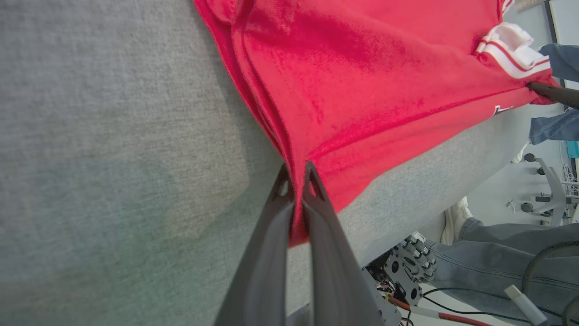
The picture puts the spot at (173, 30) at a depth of 88 mm.
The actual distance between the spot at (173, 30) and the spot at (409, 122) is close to 163 mm.
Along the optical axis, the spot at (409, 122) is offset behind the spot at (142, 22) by 86 mm.
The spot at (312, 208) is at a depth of 79 mm.
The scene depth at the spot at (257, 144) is 110 mm.
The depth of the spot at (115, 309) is 86 mm.
